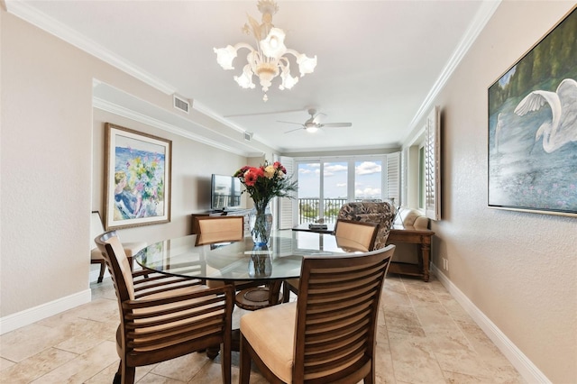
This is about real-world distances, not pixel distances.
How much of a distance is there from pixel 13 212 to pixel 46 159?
48 cm

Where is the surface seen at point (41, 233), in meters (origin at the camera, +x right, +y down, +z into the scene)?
(-2.07, 0.34, 2.12)

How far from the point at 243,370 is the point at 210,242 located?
127 cm

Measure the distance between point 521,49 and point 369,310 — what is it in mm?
1805

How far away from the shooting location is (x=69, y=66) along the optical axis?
2.28 m

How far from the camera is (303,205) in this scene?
8.05 meters

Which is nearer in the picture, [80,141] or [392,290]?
[80,141]

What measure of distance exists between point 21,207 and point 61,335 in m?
1.04

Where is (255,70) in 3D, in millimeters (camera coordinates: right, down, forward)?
(-263, -968, 2014)

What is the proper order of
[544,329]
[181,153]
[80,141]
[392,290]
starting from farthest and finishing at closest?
[181,153], [392,290], [80,141], [544,329]

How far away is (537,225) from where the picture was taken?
141 cm

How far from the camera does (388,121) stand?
4660 millimetres

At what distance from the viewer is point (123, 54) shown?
2.54 m

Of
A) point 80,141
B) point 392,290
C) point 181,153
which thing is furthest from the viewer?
point 181,153

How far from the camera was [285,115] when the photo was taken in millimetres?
4344

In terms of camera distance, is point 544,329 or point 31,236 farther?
point 31,236

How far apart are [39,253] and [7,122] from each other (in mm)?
1063

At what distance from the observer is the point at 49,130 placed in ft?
7.08

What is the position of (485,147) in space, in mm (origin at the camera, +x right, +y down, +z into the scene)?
(1515, -343, 1939)

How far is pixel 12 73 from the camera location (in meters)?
1.92

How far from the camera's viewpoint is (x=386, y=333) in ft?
6.49

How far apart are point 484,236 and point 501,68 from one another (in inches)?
48.8
